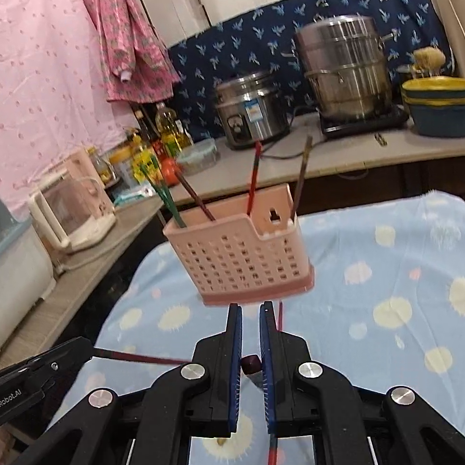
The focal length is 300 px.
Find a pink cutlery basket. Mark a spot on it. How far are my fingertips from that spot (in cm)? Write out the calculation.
Where the fingertips would meet: at (253, 322), depth ≈ 12.9 cm
Pink cutlery basket: at (239, 258), depth ≈ 41.3 cm
Forward = object depth − fingertip depth = 41.3 − 12.9 = 28.4 cm
Right of the fingertips ≈ -1.7 cm
Down from the fingertips ≈ -1.2 cm
Straight-line distance = √(forward² + right² + down²) = √(28.4² + (-1.7)² + (-1.2)²) = 28.5 cm
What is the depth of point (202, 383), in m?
0.074
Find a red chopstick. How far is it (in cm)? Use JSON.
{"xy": [255, 167], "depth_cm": 40.5}
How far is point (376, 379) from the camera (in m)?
0.275
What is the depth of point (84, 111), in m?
1.016
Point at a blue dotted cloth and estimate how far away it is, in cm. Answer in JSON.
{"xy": [421, 299], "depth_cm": 33.2}
